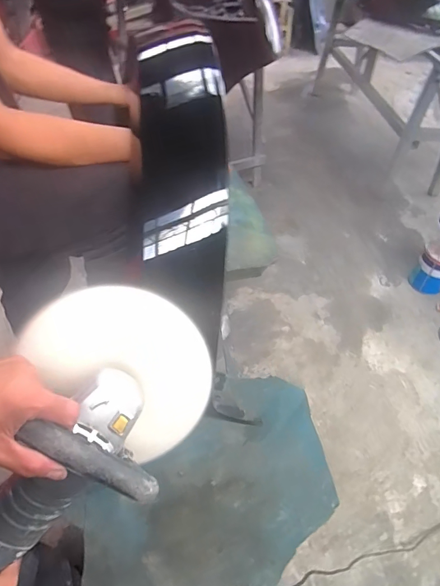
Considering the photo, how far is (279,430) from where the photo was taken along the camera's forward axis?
2.634 feet

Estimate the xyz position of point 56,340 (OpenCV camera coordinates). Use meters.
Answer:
(-0.203, 0.060, 0.506)

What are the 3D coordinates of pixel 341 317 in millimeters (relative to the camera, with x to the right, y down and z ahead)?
(518, 105, 1650)

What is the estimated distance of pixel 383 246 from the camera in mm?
1871

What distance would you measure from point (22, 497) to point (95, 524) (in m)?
0.331

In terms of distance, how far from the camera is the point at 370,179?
2174 mm

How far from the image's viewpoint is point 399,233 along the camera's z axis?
1914 millimetres

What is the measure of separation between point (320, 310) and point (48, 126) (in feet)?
4.313

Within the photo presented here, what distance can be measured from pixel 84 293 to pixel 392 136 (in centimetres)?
241.6

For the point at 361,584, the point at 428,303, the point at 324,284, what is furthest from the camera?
the point at 324,284

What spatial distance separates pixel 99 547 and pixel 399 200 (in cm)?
200.3

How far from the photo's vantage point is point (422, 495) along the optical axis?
114.1cm

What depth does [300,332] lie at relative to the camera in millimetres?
1591

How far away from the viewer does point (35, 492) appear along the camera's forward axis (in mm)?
430

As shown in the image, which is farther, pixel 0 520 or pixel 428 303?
pixel 428 303

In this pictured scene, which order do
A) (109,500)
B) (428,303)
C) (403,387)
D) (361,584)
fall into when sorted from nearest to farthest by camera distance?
(109,500) < (361,584) < (403,387) < (428,303)

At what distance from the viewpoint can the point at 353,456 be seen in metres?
1.250

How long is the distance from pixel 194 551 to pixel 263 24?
1.581m

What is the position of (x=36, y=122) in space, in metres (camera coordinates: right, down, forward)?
(-0.269, -0.250, 0.612)

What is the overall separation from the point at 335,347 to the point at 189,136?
111.2cm

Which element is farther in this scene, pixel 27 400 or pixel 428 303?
pixel 428 303

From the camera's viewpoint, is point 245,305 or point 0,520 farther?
point 245,305

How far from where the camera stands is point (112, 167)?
643 mm
